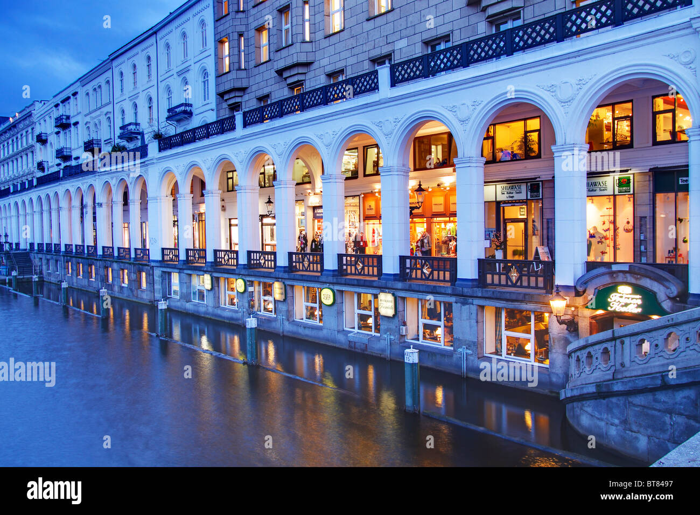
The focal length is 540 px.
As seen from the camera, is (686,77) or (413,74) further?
(413,74)

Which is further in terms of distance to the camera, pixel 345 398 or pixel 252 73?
pixel 252 73

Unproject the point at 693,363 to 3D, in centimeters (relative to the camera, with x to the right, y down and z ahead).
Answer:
(531, 164, 841)

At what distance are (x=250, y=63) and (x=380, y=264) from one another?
1676cm

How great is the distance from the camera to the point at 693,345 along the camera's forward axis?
856 cm

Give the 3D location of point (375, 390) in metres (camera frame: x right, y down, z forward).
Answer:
(0.66, 3.47, 14.23)

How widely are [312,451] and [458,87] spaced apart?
1076 cm

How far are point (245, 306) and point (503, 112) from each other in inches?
525

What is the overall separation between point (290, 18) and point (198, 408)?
792 inches

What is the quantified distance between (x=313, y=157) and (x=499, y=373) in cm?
1439

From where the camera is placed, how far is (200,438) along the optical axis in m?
10.9

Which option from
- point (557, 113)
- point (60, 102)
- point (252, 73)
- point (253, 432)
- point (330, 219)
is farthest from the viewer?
point (60, 102)

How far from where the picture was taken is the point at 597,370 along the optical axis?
34.0 feet

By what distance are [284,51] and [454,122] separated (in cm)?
1403

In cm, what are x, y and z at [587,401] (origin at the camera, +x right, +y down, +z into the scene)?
(457, 276, 1048)

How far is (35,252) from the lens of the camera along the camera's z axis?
170 feet

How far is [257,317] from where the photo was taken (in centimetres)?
2352

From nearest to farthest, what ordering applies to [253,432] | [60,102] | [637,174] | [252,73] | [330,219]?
[253,432] < [637,174] < [330,219] < [252,73] < [60,102]

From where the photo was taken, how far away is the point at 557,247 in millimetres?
13484

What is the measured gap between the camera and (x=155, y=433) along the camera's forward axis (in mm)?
11289

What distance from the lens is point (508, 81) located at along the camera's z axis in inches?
570

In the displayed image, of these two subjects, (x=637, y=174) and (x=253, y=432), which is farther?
(x=637, y=174)

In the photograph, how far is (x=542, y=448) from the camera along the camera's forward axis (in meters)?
10.2
